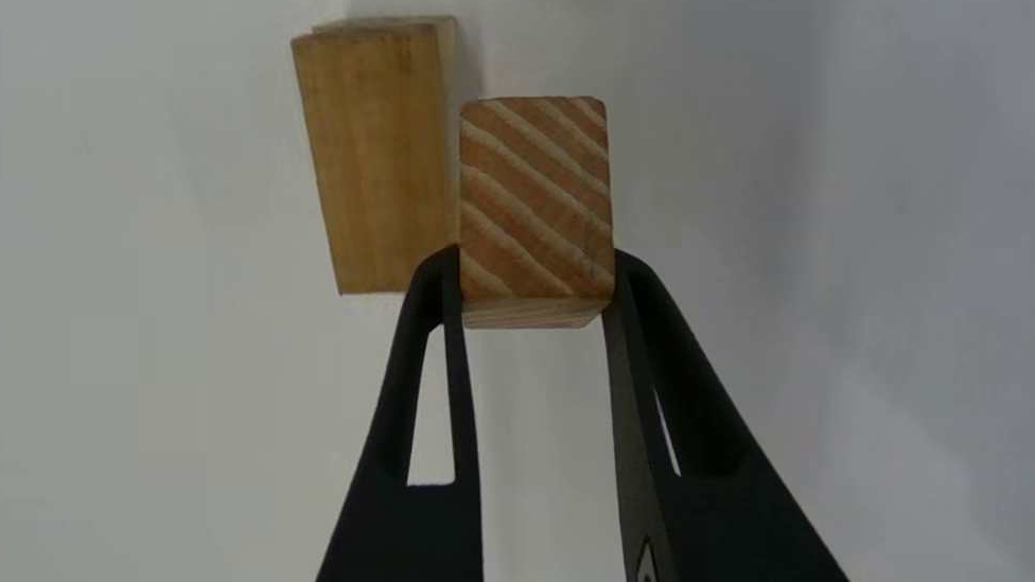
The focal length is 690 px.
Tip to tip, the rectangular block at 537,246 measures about 38 millimeters.
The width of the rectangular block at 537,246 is 24 millimeters.
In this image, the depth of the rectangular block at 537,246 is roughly 108 millimeters.
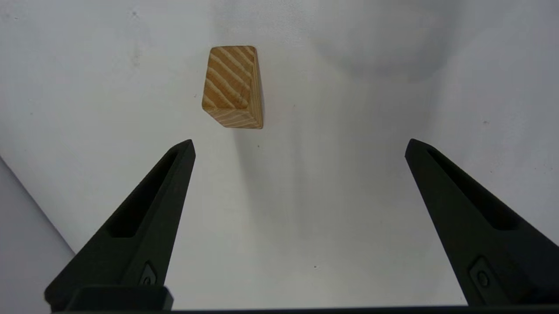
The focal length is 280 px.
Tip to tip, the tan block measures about 44 millimeters.
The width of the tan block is 29 millimeters.
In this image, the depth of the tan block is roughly 139 millimeters.
